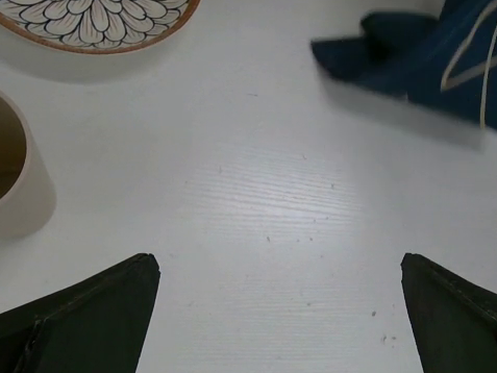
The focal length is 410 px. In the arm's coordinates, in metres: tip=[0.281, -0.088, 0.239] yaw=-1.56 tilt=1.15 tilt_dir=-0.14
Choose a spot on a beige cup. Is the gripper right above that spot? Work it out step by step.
Beige cup: at (3, 201)
Spot straight below the gripper: (207, 294)
Error right in the image ~ -0.126 m
Error up in the image ~ 0.042 m
Image right, in the arm's axes = (cos(yaw), sin(yaw)) = (cos(-1.56), sin(-1.56)) = (0.011, -1.000)
Image up, in the arm's axes = (-sin(yaw), cos(yaw)) = (1.000, 0.011)
Move = error right * image right + error up * image up = -0.126 * (0.011, -1.000) + 0.042 * (1.000, 0.011) = (0.041, 0.126) m
Goal = tip + move = (0.281, -0.088) + (0.041, 0.126) = (0.322, 0.038) m
Length of the move = sqrt(0.041**2 + 0.126**2) = 0.133 m
Lined up (within 0.02 m)? 0.133 >= 0.02, so no
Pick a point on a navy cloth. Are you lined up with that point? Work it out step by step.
Navy cloth: at (477, 65)
Spot straight below the gripper: (207, 294)
Error right in the image ~ 0.255 m
Error up in the image ~ 0.230 m
Image right, in the arm's axes = (cos(yaw), sin(yaw)) = (cos(-1.56), sin(-1.56)) = (0.011, -1.000)
Image up, in the arm's axes = (-sin(yaw), cos(yaw)) = (1.000, 0.011)
Move = error right * image right + error up * image up = 0.255 * (0.011, -1.000) + 0.230 * (1.000, 0.011) = (0.233, -0.252) m
Goal = tip + move = (0.281, -0.088) + (0.233, -0.252) = (0.514, -0.340) m
Length of the move = sqrt(0.233**2 + (-0.252)**2) = 0.343 m
Lined up (within 0.02 m)? 0.343 >= 0.02, so no
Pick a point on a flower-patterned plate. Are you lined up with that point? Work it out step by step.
Flower-patterned plate: at (84, 7)
Spot straight below the gripper: (207, 294)
Error right in the image ~ -0.125 m
Error up in the image ~ 0.260 m
Image right, in the arm's axes = (cos(yaw), sin(yaw)) = (cos(-1.56), sin(-1.56)) = (0.011, -1.000)
Image up, in the arm's axes = (-sin(yaw), cos(yaw)) = (1.000, 0.011)
Move = error right * image right + error up * image up = -0.125 * (0.011, -1.000) + 0.260 * (1.000, 0.011) = (0.259, 0.128) m
Goal = tip + move = (0.281, -0.088) + (0.259, 0.128) = (0.540, 0.040) m
Length of the move = sqrt(0.259**2 + 0.128**2) = 0.289 m
Lined up (within 0.02 m)? 0.289 >= 0.02, so no
